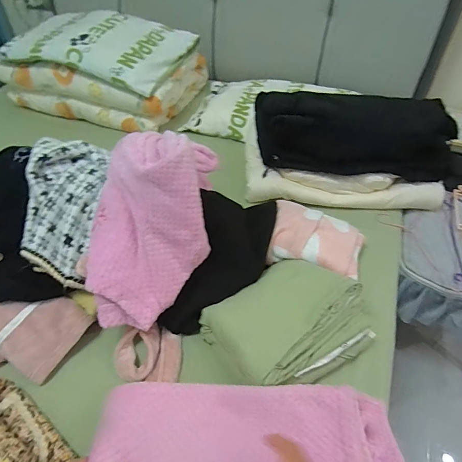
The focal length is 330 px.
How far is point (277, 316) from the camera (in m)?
0.60
